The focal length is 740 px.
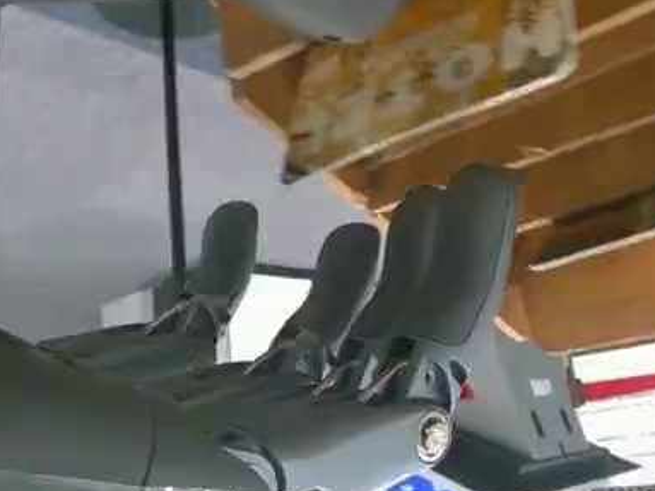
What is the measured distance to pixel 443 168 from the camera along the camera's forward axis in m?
0.184

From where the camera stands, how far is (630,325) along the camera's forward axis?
0.723ft

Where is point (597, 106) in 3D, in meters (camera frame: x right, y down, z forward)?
(0.060, -0.031, 0.160)

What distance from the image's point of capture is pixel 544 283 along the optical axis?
0.789ft

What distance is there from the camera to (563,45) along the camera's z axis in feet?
0.341

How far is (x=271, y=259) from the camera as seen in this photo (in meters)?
3.390

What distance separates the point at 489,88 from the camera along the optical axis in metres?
0.109

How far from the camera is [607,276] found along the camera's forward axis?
228 mm

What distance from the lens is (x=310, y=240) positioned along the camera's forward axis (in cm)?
319.2

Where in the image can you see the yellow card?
(436, 52)
